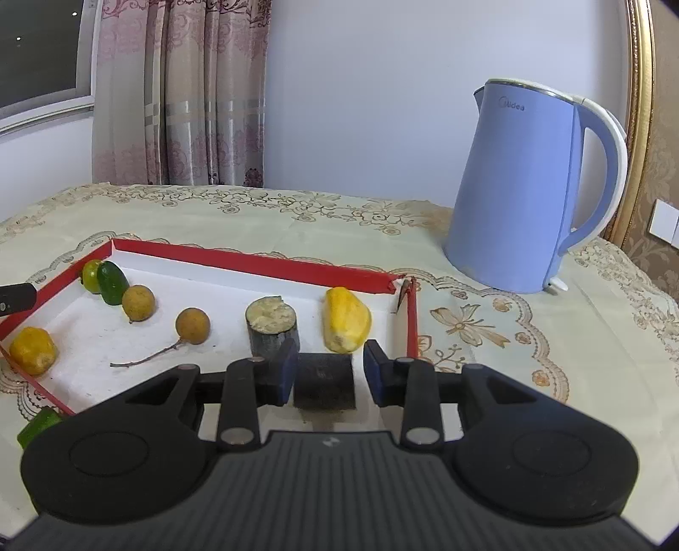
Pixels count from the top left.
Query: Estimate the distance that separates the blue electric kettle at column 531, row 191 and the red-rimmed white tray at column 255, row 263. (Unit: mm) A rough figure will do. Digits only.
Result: 288
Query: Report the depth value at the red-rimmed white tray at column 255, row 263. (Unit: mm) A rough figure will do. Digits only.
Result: 278
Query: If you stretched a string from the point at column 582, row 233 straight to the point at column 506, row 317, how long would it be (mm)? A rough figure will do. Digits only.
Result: 134
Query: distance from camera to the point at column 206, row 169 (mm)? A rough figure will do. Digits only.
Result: 968
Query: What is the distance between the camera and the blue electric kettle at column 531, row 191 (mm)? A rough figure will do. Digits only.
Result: 276
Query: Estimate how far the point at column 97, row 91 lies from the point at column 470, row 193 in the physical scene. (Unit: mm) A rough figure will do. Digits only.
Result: 1054
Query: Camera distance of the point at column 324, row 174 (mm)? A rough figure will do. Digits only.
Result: 1208
